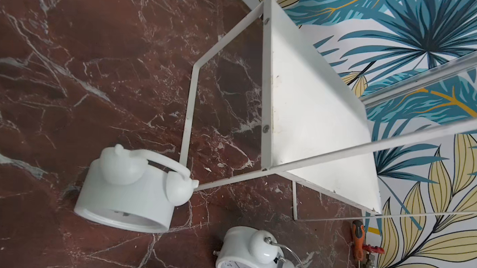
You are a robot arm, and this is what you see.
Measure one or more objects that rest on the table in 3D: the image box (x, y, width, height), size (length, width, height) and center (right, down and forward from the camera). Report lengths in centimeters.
1. white twin bell alarm clock: [74, 144, 125, 89]; [8.9, 8.3, 11.2]; [-9.7, 4.4, 21.6] cm

